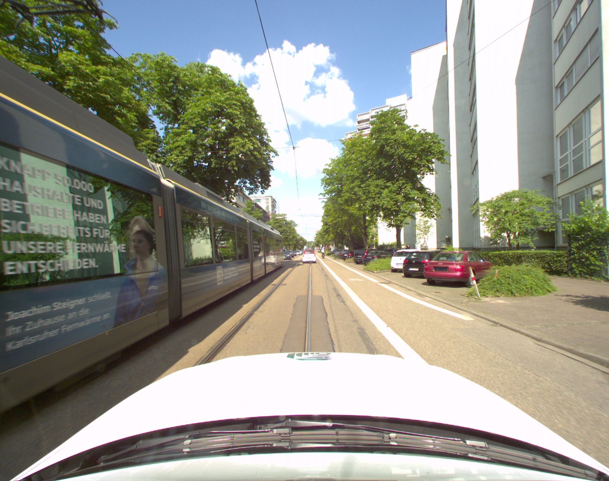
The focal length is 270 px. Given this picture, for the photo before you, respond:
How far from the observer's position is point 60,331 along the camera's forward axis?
271 centimetres

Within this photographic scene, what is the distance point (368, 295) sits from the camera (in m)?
9.02

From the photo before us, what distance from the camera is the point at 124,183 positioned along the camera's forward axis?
12.5 ft

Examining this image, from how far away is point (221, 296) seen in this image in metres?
7.57

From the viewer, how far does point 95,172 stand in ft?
10.9

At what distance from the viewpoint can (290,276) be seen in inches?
631

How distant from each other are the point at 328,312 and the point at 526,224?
1458 cm

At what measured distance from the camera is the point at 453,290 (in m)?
9.59

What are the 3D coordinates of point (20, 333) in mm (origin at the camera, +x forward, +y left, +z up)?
(2333, 2462, -795)

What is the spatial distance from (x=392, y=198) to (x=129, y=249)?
1705 centimetres

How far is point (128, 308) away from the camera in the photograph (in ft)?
12.2

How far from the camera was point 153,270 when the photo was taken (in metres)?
4.35

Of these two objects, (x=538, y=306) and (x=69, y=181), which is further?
(x=538, y=306)

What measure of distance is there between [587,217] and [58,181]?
16.6m

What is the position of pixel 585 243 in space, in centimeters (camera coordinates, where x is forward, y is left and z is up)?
(1097, -1140, -12)

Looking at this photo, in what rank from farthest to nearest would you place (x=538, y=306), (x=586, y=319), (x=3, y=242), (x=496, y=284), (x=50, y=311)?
(x=496, y=284) → (x=538, y=306) → (x=586, y=319) → (x=50, y=311) → (x=3, y=242)

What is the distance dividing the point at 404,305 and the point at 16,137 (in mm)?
7710

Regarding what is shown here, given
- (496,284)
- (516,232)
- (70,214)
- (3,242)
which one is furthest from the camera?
(516,232)

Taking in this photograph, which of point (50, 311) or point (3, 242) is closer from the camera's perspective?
point (3, 242)

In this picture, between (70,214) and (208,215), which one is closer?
(70,214)

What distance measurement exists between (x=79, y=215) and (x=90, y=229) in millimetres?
187

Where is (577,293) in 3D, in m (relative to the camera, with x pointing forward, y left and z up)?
(8.08, -8.22, -1.58)

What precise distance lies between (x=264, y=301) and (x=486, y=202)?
1596 centimetres
